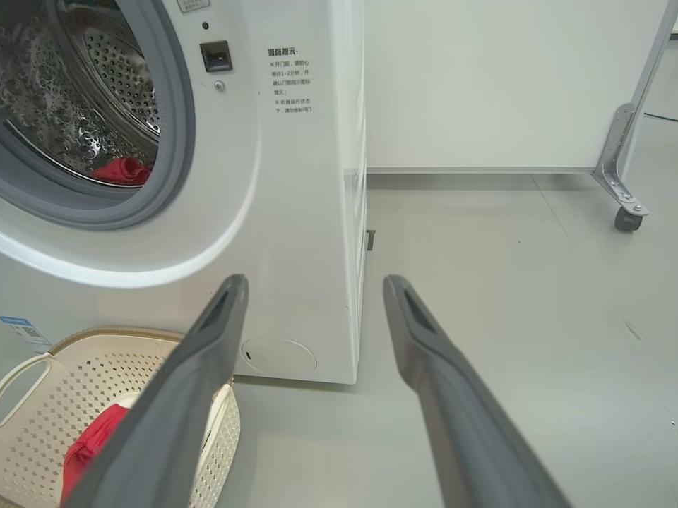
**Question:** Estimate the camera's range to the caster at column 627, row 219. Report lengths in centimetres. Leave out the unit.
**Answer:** 78.5

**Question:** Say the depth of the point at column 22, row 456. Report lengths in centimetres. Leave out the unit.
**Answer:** 36.8

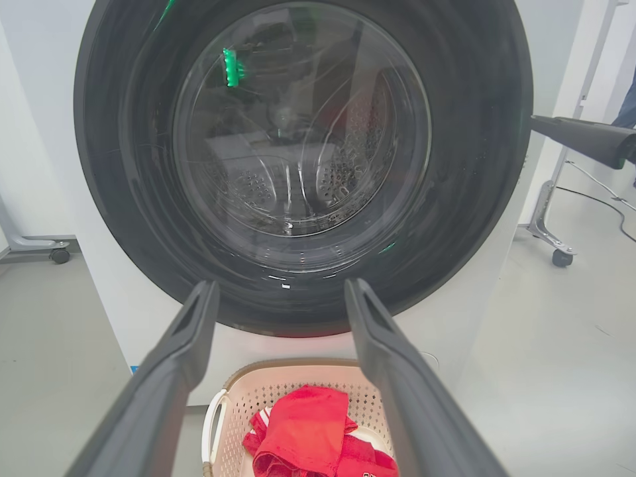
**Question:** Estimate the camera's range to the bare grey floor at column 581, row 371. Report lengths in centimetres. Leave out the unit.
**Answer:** 71.0

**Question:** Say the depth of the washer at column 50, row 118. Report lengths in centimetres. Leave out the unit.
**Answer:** 31.2

